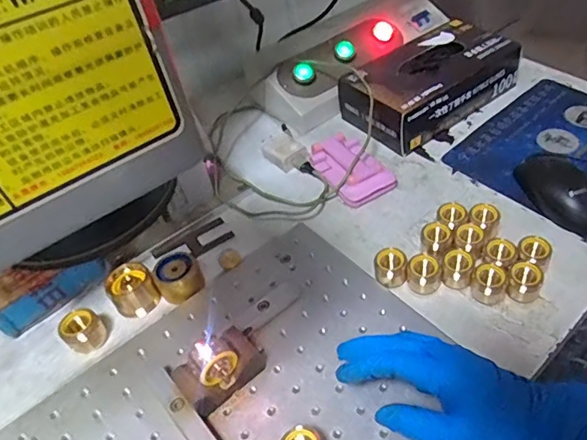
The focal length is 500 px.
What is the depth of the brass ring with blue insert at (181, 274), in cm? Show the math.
Edge pixels: (165, 256), (189, 298)
Physical size ~ 4.7 cm
Apparent size = sqrt((189 - 165)**2 + (298 - 256)**2) = 48 px
Distance from the camera = focal length * physical size / apparent size = 500 * 4.7 / 48 = 49.0 cm
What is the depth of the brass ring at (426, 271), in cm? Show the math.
Edge pixels: (424, 253), (424, 295)
Physical size ~ 4.0 cm
Apparent size = 295 - 253 = 42 px
Distance from the camera = focal length * physical size / apparent size = 500 * 4.0 / 42 = 47.6 cm
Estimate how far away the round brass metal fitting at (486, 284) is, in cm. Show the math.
Edge pixels: (489, 262), (489, 305)
Physical size ~ 3.9 cm
Apparent size = 305 - 262 = 43 px
Distance from the camera = focal length * physical size / apparent size = 500 * 3.9 / 43 = 45.3 cm
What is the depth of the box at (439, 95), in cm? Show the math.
Edge pixels: (357, 129), (505, 36)
Physical size ~ 23.5 cm
Apparent size = sqrt((505 - 357)**2 + (129 - 36)**2) = 175 px
Distance from the camera = focal length * physical size / apparent size = 500 * 23.5 / 175 = 67.1 cm
